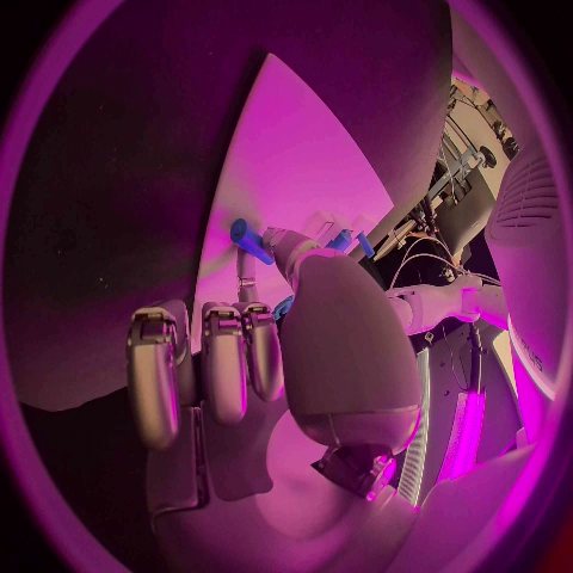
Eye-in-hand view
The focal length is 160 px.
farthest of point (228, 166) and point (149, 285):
Point (149, 285).
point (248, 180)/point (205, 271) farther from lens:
Point (205, 271).
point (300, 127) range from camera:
7.4 centimeters.
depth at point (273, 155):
8.2 centimeters.
